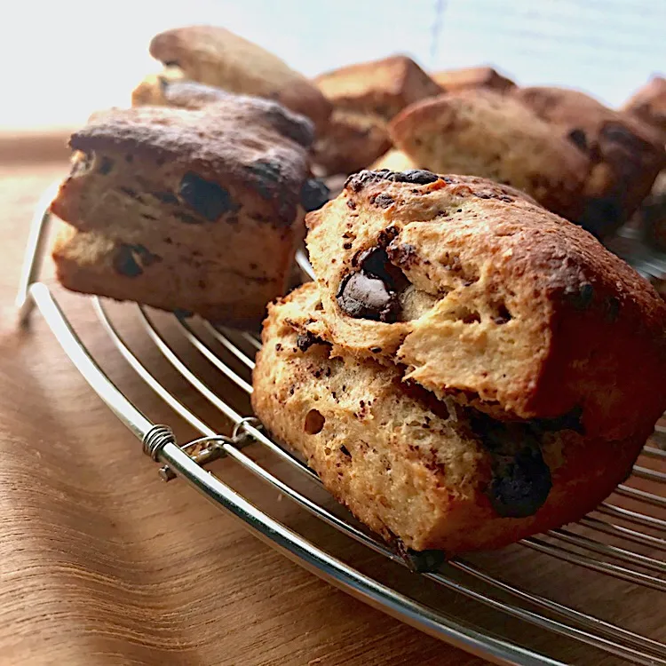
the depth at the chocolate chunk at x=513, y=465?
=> about 0.169 m
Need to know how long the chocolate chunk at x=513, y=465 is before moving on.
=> about 0.016 m
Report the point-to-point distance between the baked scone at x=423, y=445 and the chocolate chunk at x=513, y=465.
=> about 0.013 m
